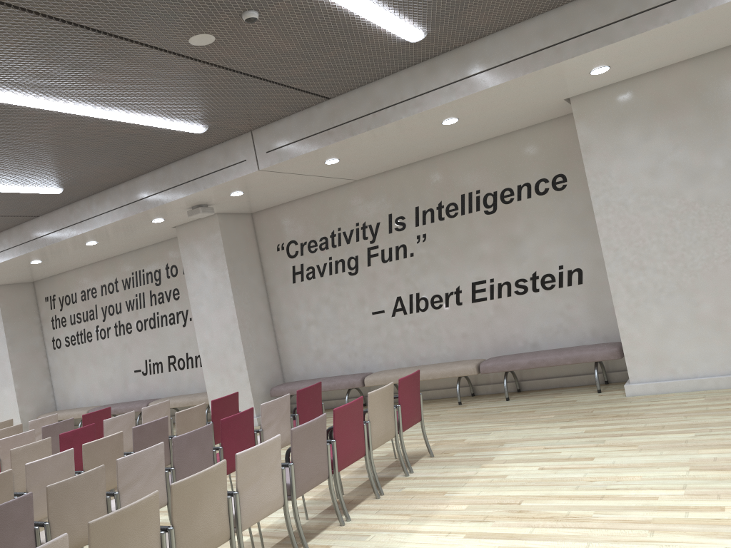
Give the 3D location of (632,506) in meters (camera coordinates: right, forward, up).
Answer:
(1.78, 4.22, -1.54)

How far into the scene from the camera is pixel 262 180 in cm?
851

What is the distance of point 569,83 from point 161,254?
27.7ft

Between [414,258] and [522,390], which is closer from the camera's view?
[522,390]

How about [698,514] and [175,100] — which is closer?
[698,514]

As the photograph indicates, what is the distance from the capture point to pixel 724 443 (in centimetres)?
507

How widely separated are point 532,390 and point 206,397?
5.70 m

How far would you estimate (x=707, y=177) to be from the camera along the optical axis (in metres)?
6.71

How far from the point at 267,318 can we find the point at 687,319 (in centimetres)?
655

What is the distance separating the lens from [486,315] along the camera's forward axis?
8983 millimetres

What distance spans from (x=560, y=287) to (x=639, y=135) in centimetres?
226

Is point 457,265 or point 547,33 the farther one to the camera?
point 457,265

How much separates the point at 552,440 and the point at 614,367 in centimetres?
253

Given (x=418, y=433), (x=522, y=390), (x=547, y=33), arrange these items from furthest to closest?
(x=522, y=390)
(x=418, y=433)
(x=547, y=33)

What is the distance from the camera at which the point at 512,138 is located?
339 inches

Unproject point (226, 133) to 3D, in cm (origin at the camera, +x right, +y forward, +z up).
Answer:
(-170, 777, 173)

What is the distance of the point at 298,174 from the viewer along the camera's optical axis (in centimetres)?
856

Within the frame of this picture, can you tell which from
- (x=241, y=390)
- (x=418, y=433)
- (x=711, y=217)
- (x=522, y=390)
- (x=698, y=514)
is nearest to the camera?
(x=698, y=514)

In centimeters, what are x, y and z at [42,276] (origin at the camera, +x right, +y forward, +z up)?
(-706, 1383, -4)

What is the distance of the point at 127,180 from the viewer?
9091 millimetres

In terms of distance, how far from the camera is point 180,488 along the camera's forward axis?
3.64m

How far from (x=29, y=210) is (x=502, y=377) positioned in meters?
7.50

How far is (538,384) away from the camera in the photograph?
861 cm
